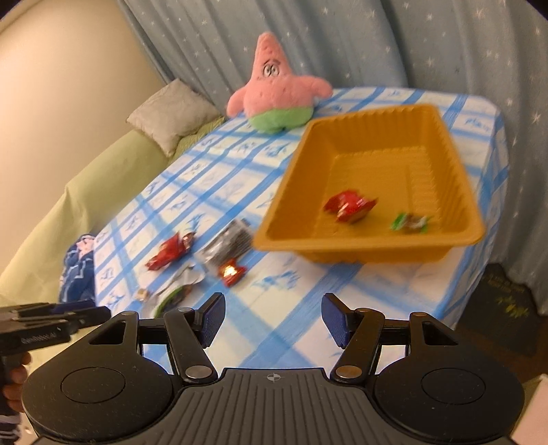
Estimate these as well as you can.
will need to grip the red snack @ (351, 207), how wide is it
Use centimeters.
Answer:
It's about 4.2 centimeters across.
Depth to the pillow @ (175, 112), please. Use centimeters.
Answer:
That's 129.0 centimeters.
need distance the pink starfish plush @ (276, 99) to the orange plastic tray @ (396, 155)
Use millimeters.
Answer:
It's about 289 millimeters.
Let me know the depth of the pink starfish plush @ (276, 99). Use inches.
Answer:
About 19.7 inches from the camera.
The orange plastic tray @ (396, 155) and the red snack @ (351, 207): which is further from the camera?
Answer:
Farther: the orange plastic tray
